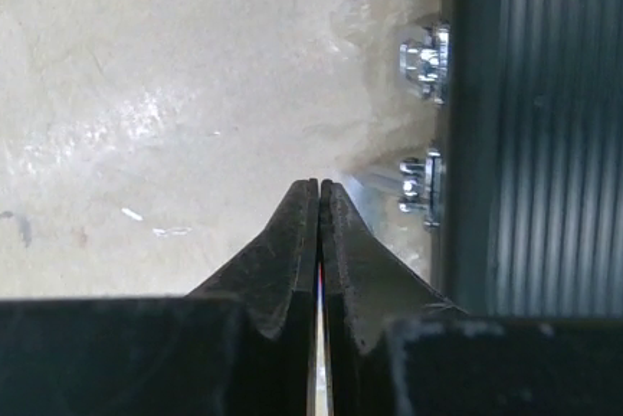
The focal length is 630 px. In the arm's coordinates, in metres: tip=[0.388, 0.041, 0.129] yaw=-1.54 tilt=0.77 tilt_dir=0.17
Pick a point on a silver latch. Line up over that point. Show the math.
Silver latch: pixel (422, 46)
Spot straight below the gripper: (356, 166)
Gap right in the image: about 0.026 m
Gap up in the image: about 0.047 m
Image right, in the arm's axes = (cos(yaw), sin(yaw)) = (cos(-1.54), sin(-1.54)) = (0.031, -1.000)
Image up, in the arm's axes = (-sin(yaw), cos(yaw)) = (1.000, 0.031)
Move = gap right * image right + gap up * image up = 0.026 * (0.031, -1.000) + 0.047 * (1.000, 0.031) = (0.048, -0.025) m
New position = tip + move = (0.388, 0.041) + (0.048, -0.025) = (0.436, 0.016) m
Length of the move = sqrt(0.048^2 + (-0.025)^2) = 0.054 m
Lined up already (within 0.02 m)? 0.054 >= 0.02, so no
